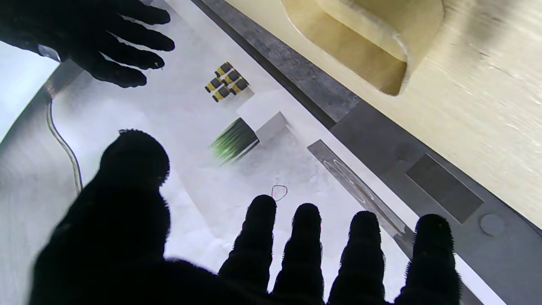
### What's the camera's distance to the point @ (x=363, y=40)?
10.3 inches

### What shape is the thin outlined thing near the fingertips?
It's a small, roughly round loop.

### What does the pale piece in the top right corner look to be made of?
Wood, or something wood-like

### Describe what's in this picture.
Black gripper fingers or gloved hands reach over a white surface holding a small pile of black and yellowish pieces, a blurry green and black item and a thin loop, with dark grey panels and a pale wood-coloured piece alongside.

